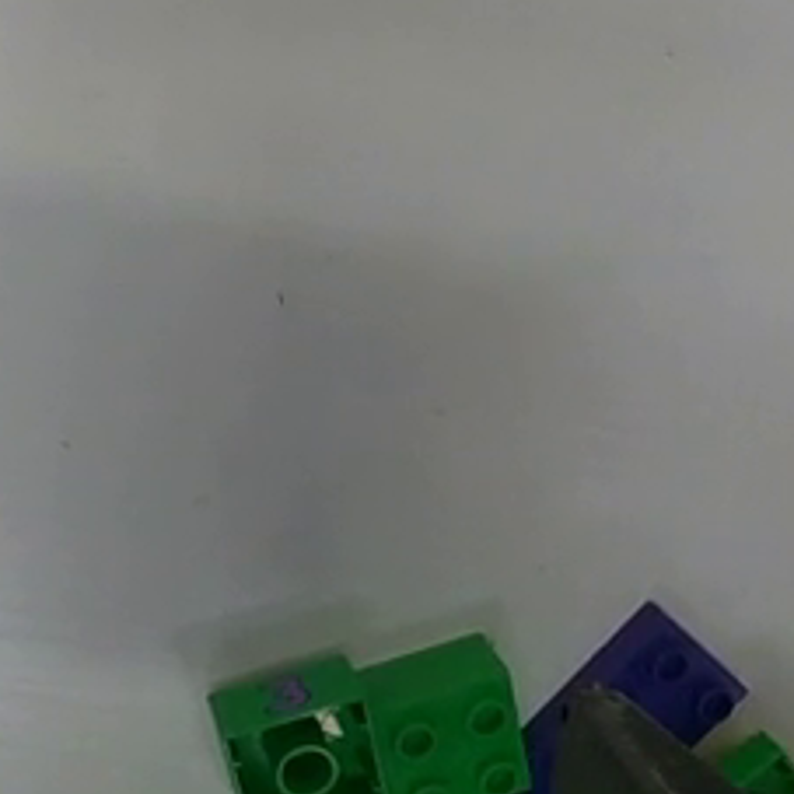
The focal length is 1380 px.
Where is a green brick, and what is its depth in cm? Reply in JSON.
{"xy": [442, 704], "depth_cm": 29.0}
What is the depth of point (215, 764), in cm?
30.8
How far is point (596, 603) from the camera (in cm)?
30.8
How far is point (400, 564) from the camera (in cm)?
29.7
